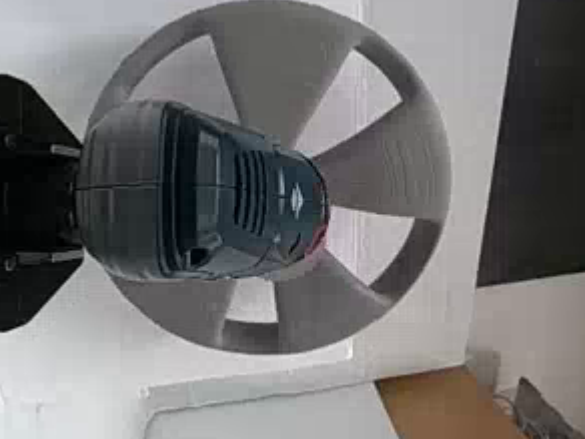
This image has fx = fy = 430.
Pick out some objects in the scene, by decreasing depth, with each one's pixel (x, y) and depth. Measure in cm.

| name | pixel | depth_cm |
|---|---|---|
| brown cardboard box | [449, 403] | 123.8 |
| gray spoked wheel | [279, 59] | 29.3 |

